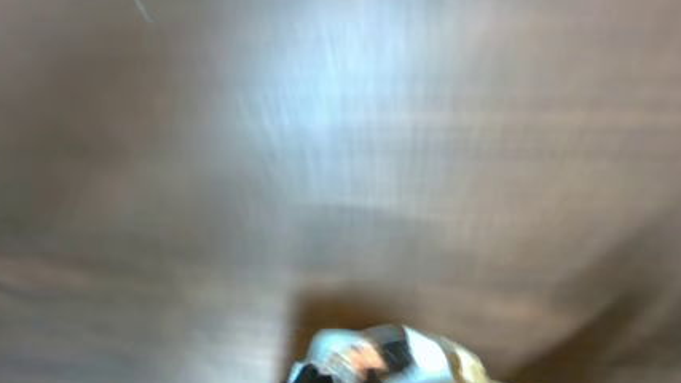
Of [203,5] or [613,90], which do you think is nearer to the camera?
[203,5]

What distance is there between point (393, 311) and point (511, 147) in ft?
0.285

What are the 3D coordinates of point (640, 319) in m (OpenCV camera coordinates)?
(0.150, 0.064, 0.254)

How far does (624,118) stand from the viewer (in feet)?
0.760

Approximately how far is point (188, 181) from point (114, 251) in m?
0.038

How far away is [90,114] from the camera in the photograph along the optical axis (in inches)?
7.21

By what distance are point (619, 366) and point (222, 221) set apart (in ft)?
0.687

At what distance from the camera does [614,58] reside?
225mm

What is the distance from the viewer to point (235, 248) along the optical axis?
20.3cm

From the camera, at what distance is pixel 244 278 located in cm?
20.6

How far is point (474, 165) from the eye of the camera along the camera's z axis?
8.64 inches

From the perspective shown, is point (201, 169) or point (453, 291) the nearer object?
point (201, 169)

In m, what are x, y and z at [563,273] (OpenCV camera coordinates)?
(0.104, 0.038, 0.239)

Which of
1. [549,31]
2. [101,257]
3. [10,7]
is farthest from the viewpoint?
[549,31]

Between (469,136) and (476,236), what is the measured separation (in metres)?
0.044

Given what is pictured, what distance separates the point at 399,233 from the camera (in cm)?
21.7

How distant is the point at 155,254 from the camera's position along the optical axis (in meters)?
0.197

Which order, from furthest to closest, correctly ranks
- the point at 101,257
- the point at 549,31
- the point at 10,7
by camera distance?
the point at 549,31, the point at 101,257, the point at 10,7

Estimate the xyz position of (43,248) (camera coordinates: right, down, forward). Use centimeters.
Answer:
(-10.8, 2.1, 18.7)

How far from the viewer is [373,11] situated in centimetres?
19.9

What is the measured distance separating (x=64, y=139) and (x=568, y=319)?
0.230 meters

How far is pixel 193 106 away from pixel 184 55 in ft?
0.059

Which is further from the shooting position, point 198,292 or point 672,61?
point 672,61
